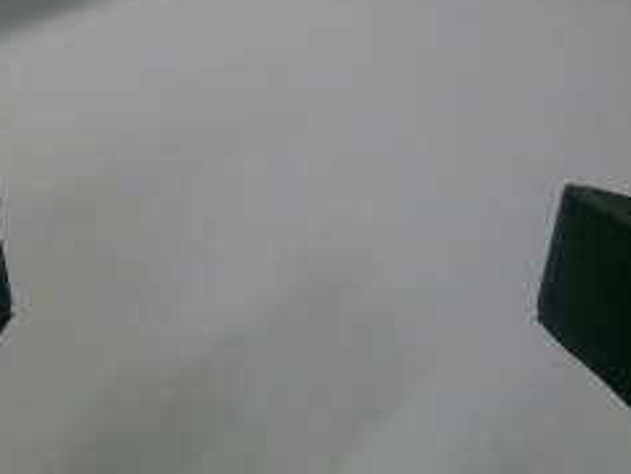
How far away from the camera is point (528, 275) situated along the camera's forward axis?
195 mm

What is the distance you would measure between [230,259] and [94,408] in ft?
0.187

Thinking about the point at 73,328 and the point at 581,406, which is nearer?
the point at 73,328

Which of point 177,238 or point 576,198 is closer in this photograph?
point 576,198

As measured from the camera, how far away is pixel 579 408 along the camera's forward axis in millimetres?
174

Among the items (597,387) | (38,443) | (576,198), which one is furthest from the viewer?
(597,387)

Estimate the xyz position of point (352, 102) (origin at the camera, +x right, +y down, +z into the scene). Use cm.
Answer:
(1.3, -5.1, 22.1)

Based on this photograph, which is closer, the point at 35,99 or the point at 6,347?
the point at 6,347

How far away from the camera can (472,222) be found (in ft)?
0.664

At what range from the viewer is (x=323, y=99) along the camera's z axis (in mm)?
218

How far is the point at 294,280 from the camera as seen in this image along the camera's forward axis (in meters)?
0.175

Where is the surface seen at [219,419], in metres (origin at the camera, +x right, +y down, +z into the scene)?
(-0.025, 0.047, 0.148)

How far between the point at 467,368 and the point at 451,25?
157mm

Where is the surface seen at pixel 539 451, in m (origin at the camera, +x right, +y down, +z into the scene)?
(0.058, 0.057, 0.164)

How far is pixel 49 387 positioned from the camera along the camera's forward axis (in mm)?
141

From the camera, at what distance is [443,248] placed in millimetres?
194

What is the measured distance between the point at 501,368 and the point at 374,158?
0.262ft

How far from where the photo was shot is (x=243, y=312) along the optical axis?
165 mm

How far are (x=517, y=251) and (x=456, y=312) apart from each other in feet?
0.114

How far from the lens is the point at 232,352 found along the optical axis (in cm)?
15.8

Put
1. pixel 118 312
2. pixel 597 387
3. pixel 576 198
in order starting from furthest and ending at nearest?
1. pixel 597 387
2. pixel 118 312
3. pixel 576 198

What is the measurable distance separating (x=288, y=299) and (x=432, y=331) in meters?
0.043

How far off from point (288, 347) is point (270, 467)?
0.105ft
